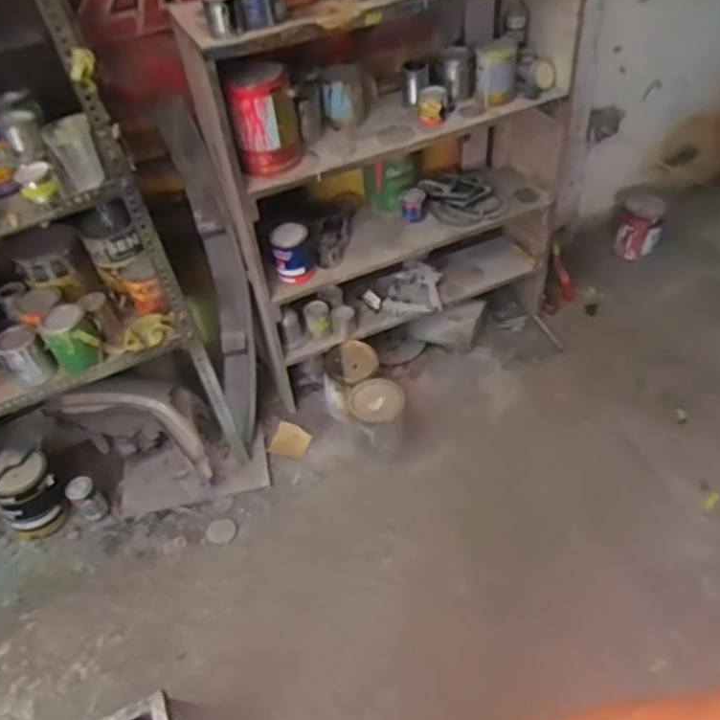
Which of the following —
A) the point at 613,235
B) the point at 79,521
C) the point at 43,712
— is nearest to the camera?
the point at 43,712

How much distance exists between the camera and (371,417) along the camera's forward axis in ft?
6.04

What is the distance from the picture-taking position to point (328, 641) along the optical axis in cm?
154.7

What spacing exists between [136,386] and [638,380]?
1.53 m

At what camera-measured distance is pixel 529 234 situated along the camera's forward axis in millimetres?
2046

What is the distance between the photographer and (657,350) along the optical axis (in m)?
2.10

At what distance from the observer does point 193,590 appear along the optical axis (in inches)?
65.67

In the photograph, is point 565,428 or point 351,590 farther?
point 565,428

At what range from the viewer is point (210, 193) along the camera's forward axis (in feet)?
5.67

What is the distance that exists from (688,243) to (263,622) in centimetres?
210.6

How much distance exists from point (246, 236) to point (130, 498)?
0.81 metres

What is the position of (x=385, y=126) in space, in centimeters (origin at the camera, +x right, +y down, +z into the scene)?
(6.8, -60.8, 175.0)

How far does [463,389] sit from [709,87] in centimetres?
147.6

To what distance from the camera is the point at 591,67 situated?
7.061 feet

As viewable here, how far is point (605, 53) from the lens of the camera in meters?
2.14

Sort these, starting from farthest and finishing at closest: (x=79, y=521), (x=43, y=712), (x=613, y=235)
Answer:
1. (x=613, y=235)
2. (x=79, y=521)
3. (x=43, y=712)

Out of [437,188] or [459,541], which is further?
[437,188]

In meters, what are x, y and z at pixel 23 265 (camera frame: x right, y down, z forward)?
(-0.803, -0.222, 1.600)

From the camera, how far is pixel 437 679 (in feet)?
4.74

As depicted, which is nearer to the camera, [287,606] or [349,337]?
[287,606]

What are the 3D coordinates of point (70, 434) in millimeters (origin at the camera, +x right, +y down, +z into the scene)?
(-902, 235, 2050)

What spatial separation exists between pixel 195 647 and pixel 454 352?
1185 mm

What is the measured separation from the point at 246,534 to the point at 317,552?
0.21m
